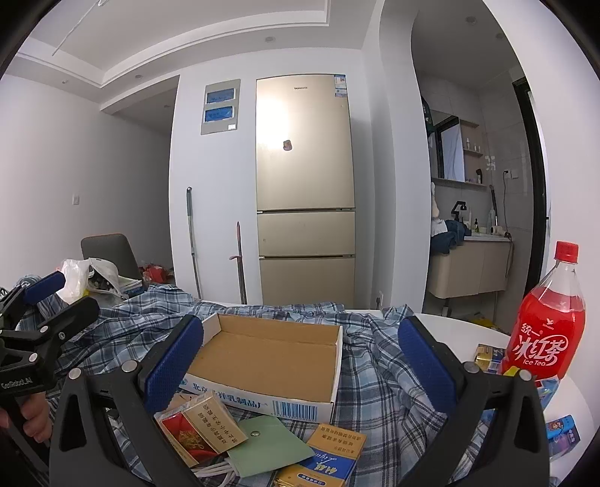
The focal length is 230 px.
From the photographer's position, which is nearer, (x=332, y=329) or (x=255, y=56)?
(x=332, y=329)

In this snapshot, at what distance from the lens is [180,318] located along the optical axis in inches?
16.87

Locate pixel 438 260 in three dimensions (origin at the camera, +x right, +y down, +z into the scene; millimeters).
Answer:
(897, 65, 1286)

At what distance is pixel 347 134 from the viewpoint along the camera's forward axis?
1.11m

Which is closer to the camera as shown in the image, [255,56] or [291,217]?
[291,217]

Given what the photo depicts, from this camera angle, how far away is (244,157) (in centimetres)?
165.2

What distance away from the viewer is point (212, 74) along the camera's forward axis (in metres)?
1.52

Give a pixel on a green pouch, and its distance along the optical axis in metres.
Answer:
(267, 445), 0.156 metres

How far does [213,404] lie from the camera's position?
0.15m

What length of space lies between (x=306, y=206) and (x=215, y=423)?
1116 mm

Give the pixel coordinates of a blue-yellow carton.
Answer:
(330, 455)

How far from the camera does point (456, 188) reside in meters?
1.57

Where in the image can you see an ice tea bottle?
(543, 323)

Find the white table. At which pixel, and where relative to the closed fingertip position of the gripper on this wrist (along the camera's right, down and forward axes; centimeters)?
[460,325], offset (35.1, 12.9, 26.3)

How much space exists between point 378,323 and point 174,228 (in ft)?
6.21

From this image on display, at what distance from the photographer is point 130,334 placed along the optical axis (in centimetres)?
34.2

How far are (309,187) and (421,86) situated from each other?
1542mm

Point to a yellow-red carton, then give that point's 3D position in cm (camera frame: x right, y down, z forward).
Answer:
(199, 423), at (-8.6, 15.0, 14.3)

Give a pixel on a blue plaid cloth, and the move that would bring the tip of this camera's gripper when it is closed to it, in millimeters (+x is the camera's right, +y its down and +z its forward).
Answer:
[375,352], offset (117, 122, 189)

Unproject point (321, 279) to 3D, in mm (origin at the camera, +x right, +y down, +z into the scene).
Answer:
(122, 160, 1251)

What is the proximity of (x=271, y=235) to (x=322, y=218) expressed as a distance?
0.28 metres

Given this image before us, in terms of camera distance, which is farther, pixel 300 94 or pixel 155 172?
pixel 155 172

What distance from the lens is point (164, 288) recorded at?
1.744 feet
